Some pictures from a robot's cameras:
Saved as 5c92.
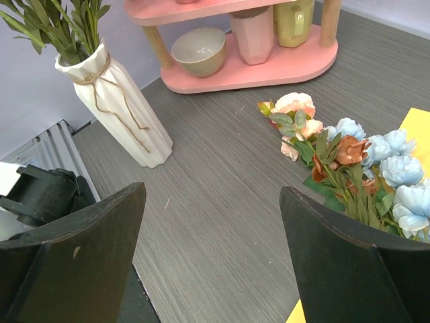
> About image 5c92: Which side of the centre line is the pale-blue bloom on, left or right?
right
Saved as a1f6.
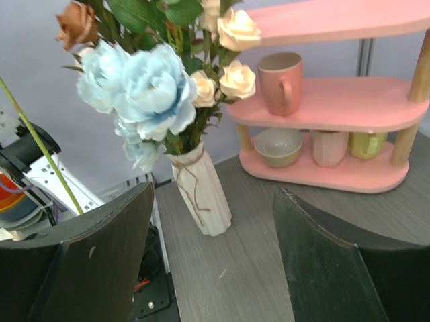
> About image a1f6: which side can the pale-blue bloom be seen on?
left
